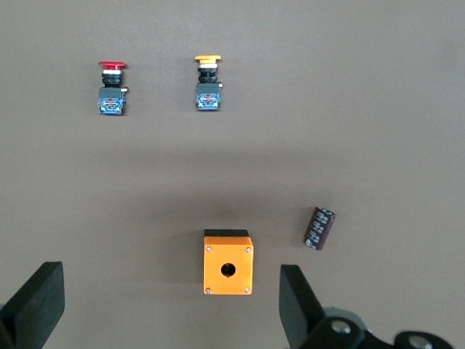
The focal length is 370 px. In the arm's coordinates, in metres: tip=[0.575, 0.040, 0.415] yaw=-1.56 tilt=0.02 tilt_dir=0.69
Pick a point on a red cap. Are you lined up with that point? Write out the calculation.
Red cap: at (107, 64)
Going straight down, the gripper lands at: (193, 150)
Error right in the picture ~ -0.122 m
Error up in the picture ~ 0.131 m
Picture right, in the arm's axes = (cos(yaw), sin(yaw)) = (cos(-1.56), sin(-1.56)) = (0.011, -1.000)
Picture up, in the arm's axes = (-sin(yaw), cos(yaw)) = (1.000, 0.011)
Move = error right * picture right + error up * picture up = -0.122 * (0.011, -1.000) + 0.131 * (1.000, 0.011) = (0.130, 0.123) m
New position = tip + move = (0.575, 0.040) + (0.130, 0.123) = (0.705, 0.163) m
Length of the move = sqrt(0.130**2 + 0.123**2) = 0.179 m
Lined up (within 0.02 m)? 0.179 >= 0.02, so no
